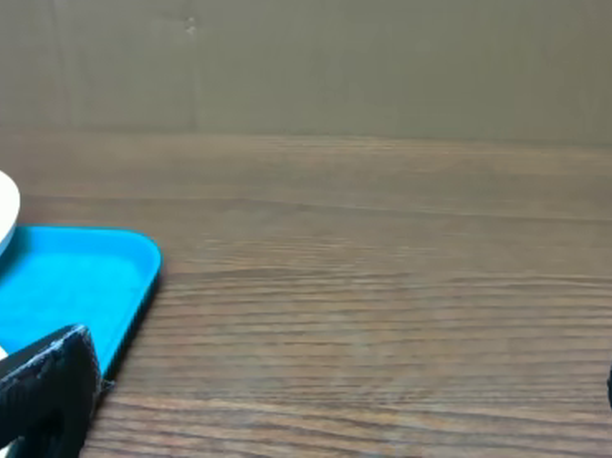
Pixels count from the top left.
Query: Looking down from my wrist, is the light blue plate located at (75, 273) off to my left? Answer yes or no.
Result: yes
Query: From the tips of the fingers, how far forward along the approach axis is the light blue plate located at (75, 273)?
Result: 24.6 cm
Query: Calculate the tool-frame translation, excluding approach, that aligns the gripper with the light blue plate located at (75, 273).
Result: left 20.3 cm / down 16.7 cm
